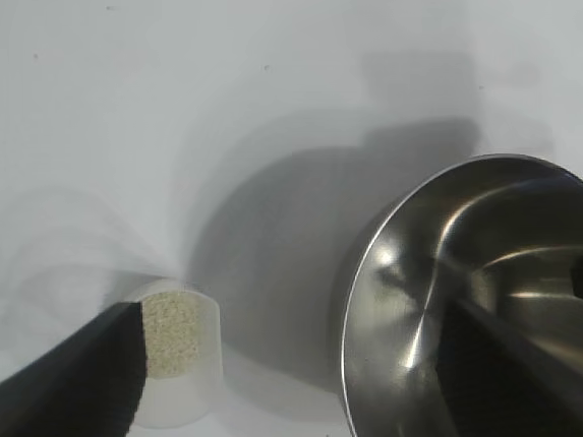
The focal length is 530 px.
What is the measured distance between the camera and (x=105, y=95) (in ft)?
1.080

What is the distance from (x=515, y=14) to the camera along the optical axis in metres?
0.405

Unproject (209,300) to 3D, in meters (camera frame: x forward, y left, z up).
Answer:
(0.343, 0.053, -0.053)

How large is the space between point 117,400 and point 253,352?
0.265m

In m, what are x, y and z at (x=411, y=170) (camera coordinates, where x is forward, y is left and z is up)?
(0.388, -0.089, 0.036)

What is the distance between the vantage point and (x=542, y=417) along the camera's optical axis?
7.9 cm

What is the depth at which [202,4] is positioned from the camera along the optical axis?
343mm

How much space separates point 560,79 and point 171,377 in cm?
36.8

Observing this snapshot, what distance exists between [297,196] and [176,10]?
0.144m

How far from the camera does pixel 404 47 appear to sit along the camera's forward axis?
15.05 inches

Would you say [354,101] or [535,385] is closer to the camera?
[535,385]

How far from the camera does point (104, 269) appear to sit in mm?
337

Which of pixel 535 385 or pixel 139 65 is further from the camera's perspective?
pixel 139 65

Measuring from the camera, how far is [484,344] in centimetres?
9.9

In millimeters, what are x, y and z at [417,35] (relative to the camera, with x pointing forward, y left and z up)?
(385, -92, 134)

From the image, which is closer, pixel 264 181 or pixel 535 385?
pixel 535 385

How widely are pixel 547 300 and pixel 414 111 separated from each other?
0.160m

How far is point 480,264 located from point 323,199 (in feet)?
0.394

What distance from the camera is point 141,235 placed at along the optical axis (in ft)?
1.117

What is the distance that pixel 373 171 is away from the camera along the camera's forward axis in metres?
0.380
